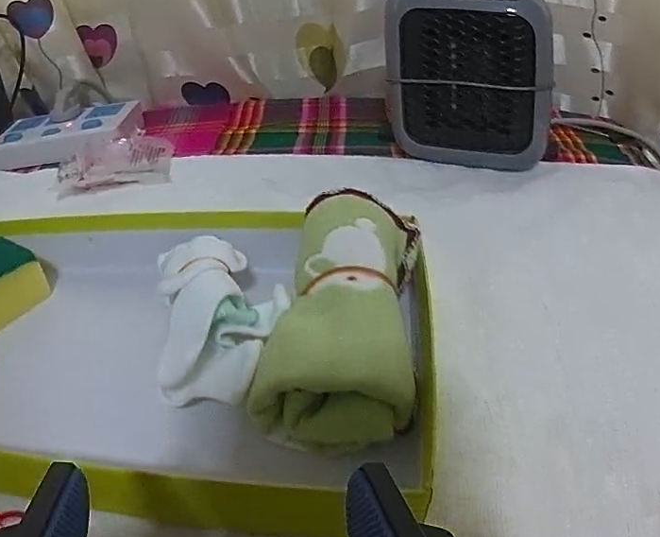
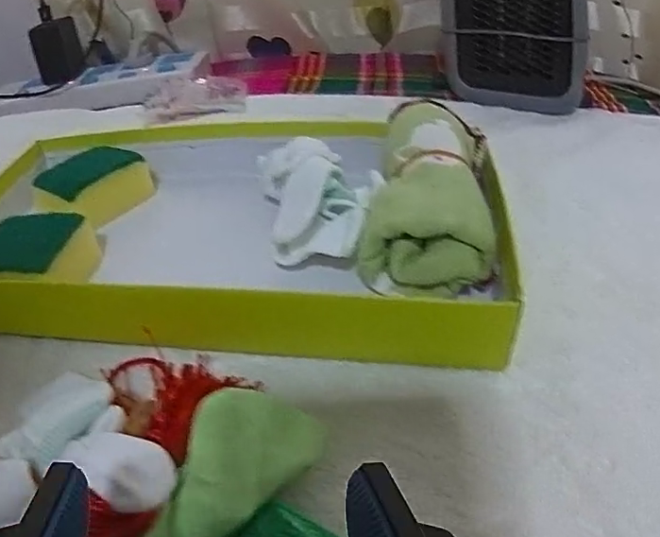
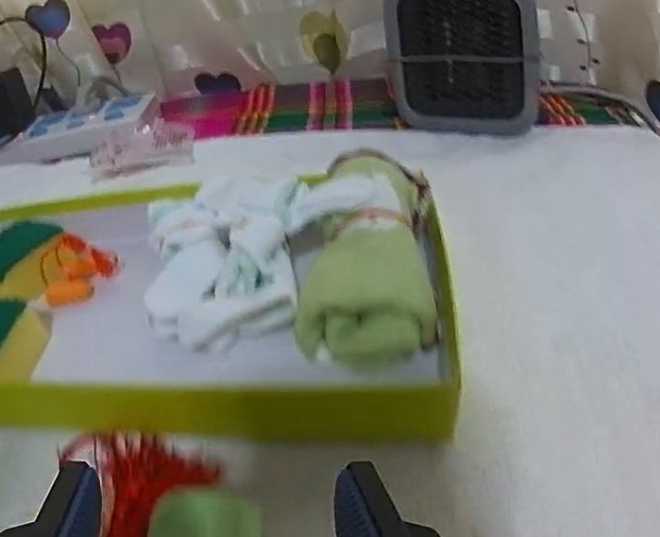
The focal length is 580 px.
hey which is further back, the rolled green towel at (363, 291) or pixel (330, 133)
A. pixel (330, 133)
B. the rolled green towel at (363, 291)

A. pixel (330, 133)

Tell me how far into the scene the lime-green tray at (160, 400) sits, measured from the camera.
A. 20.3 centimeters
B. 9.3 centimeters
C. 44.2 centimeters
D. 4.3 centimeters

A. 20.3 centimeters

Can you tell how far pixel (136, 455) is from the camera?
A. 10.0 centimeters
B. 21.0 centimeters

B. 21.0 centimeters

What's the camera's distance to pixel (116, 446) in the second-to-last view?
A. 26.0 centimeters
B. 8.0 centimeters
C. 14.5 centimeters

C. 14.5 centimeters

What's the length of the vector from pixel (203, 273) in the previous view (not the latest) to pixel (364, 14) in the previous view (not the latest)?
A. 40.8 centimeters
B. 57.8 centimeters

A. 40.8 centimeters

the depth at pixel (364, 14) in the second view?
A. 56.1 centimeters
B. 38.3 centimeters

A. 56.1 centimeters

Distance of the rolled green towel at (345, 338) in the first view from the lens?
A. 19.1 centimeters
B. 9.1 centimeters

A. 19.1 centimeters

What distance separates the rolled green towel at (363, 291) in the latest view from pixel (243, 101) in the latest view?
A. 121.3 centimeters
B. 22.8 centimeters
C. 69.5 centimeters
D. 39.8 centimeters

D. 39.8 centimeters

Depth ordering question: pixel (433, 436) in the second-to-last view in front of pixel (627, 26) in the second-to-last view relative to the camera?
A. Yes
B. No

A. Yes

